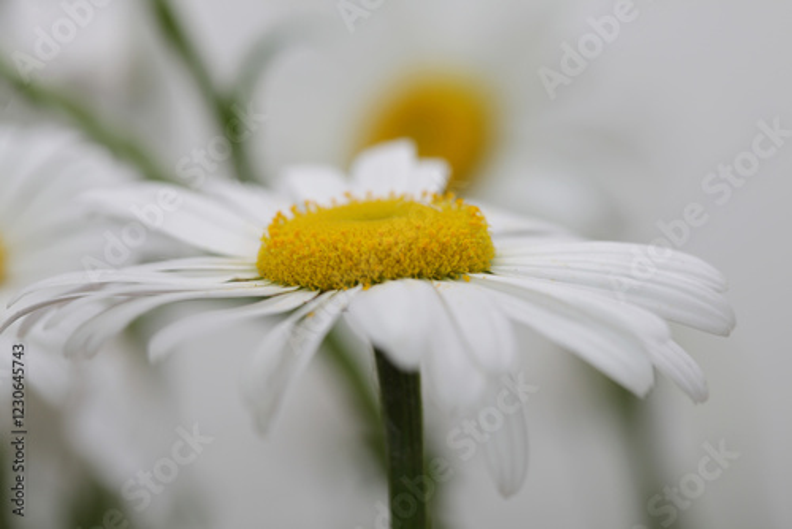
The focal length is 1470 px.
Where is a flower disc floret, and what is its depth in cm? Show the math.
Pixel: (374, 243)
Endpoints: (260, 252), (488, 233)
Span in the image = √((488 - 260)² + (252 - 233)²) = 229 px
Physical span ≈ 2.0 cm
Depth = focal length × physical span / span in the image = 1470 × 2.0 / 229 = 12.8 cm
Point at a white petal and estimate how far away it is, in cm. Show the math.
Pixel: (632, 285)
Endpoints: (496, 257), (731, 308)
Span in the image = √((731 - 496)² + (308 - 257)²) = 240 px
Physical span ≈ 1.9 cm
Depth = focal length × physical span / span in the image = 1470 × 1.9 / 240 = 11.6 cm
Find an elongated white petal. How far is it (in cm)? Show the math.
Pixel: (141, 279)
Endpoints: (11, 298), (268, 282)
Span in the image = √((268 - 11)² + (298 - 282)²) = 257 px
Physical span ≈ 2.1 cm
Depth = focal length × physical span / span in the image = 1470 × 2.1 / 257 = 12.0 cm
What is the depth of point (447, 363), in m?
0.102
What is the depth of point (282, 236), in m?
0.130
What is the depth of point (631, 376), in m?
0.104
